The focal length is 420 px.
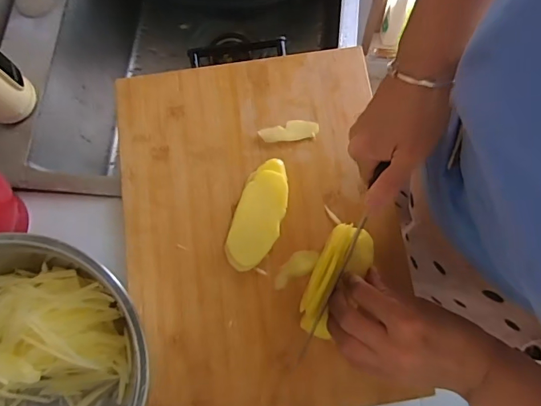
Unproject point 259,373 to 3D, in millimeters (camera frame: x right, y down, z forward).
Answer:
(-11, 173, 429)

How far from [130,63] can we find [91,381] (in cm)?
53.3

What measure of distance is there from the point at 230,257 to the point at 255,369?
0.116 meters

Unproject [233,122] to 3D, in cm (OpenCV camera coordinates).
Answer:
(-4.3, -9.3, 49.0)

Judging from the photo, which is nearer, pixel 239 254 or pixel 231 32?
pixel 239 254

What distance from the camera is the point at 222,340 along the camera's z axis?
1.444ft

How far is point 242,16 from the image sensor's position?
0.788 metres

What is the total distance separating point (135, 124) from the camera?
0.498m

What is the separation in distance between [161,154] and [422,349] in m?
0.338

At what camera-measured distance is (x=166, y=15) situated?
2.531 ft

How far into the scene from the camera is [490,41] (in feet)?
0.629

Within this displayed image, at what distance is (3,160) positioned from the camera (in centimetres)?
53.2

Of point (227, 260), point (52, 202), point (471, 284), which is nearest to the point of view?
point (471, 284)

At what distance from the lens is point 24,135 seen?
548 mm

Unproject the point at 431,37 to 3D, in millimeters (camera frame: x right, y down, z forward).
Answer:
(122, -125, 313)

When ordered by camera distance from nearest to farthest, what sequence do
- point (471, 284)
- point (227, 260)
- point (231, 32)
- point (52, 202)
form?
point (471, 284)
point (227, 260)
point (52, 202)
point (231, 32)

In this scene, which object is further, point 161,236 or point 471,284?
point 161,236

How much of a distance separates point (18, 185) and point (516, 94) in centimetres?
52.2

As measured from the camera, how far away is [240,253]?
0.448m

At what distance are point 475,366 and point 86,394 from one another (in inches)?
14.99

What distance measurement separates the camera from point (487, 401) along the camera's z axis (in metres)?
0.333

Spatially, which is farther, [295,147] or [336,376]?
[295,147]

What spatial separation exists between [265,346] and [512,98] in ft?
1.103
